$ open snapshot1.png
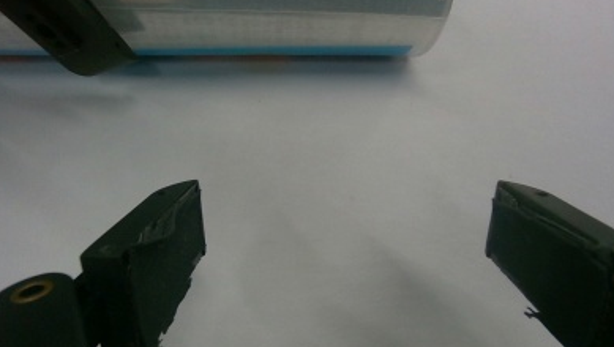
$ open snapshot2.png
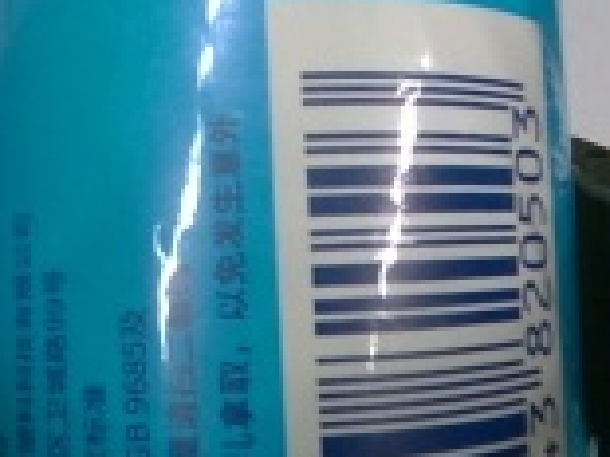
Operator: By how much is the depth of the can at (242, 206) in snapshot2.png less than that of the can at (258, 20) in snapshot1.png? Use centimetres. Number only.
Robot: 7.3
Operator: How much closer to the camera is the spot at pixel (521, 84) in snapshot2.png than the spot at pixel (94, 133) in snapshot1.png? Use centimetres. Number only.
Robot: 5.9
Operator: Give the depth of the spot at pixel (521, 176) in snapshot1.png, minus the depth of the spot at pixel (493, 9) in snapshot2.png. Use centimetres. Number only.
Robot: 7.0
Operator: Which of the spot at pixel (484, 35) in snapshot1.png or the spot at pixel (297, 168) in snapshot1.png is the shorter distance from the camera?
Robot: spot at pixel (297, 168) in snapshot1.png
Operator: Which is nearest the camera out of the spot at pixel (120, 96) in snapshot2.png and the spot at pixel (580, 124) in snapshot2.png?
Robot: spot at pixel (120, 96) in snapshot2.png
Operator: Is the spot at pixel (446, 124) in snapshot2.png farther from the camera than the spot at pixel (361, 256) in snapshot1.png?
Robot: No
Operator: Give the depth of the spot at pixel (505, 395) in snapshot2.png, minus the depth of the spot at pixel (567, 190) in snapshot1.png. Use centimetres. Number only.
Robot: -7.1
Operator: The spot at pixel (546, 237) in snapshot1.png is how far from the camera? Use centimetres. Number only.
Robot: 7.2
